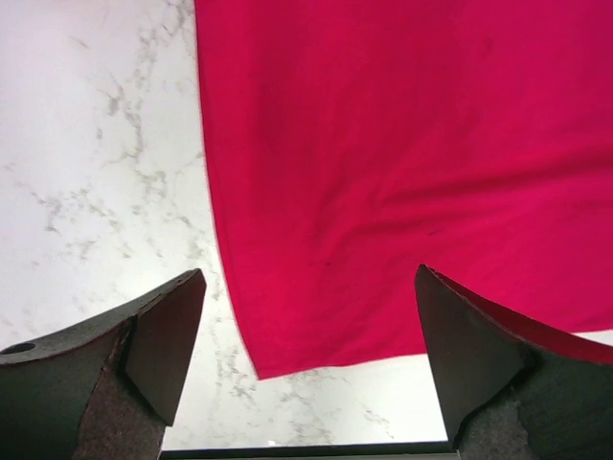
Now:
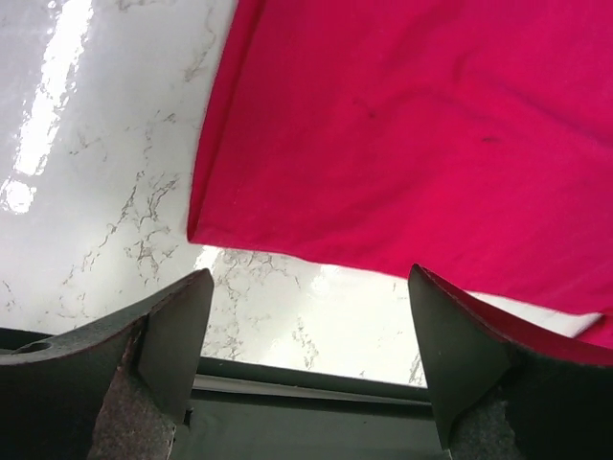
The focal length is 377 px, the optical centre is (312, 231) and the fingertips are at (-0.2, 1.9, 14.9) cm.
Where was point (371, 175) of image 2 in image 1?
[352, 298]
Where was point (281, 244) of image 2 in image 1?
[314, 362]
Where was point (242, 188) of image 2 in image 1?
[272, 339]
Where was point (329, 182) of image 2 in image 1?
[325, 314]
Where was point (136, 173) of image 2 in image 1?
[214, 353]
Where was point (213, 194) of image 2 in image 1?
[258, 349]
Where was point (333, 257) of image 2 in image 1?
[359, 357]
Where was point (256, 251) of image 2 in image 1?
[301, 371]
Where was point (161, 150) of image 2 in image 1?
[221, 337]
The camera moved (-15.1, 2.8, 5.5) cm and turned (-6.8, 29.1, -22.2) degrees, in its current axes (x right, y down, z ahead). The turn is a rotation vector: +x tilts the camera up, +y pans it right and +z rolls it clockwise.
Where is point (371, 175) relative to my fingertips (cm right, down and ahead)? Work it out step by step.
In image 1: (352, 298)
Lens distortion: small
Corrected for the turn = (352, 298) rotated by (6.8, -29.1, 22.2) degrees = (135, 228)
Disparity in x = 135 - 371 = -236 px
Pixels from centre = 135 - 312 = -177 px
Depth = (focal length * move right - pixels from centre * move ahead) / disparity = (377 * (-15.1) - (-177) * 5.5) / (-236) = (-5692.7 - (-973.5)) / (-236) = -4719.2 / (-236) = 20.0 cm
Right of the camera = (x - centre x) * depth / focal length = (371 - 312) * 20.0 / 377 = 3.1 cm
Down from the camera = (y - centre y) * depth / focal length = (175 - 231) * 20.0 / 377 = -3.0 cm
From the fingertips = (right, down, depth) - fingertips = (3.1, -3.0, 20.0) - (-0.2, 1.9, 14.9) = (3.3, -4.9, 5.1) cm
Between the fingers? no
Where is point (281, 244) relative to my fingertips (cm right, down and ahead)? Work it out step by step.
In image 1: (314, 362)
Lens distortion: small
Corrected for the turn = (314, 362) rotated by (6.8, -29.1, 22.2) degrees = (62, 281)
Disparity in x = 62 - 281 = -219 px
Pixels from centre = 62 - 312 = -250 px
Depth = (focal length * move right - pixels from centre * move ahead) / disparity = (377 * (-15.1) - (-250) * 5.5) / (-219) = (-5692.7 - (-1375)) / (-219) = -4317.7 / (-219) = 19.7 cm
Right of the camera = (x - centre x) * depth / focal length = (281 - 312) * 19.7 / 377 = -1.6 cm
Down from the camera = (y - centre y) * depth / focal length = (244 - 231) * 19.7 / 377 = 0.7 cm
From the fingertips = (right, down, depth) - fingertips = (-1.6, 0.7, 19.7) - (-0.2, 1.9, 14.9) = (-1.4, -1.2, 4.8) cm
Between the fingers? no
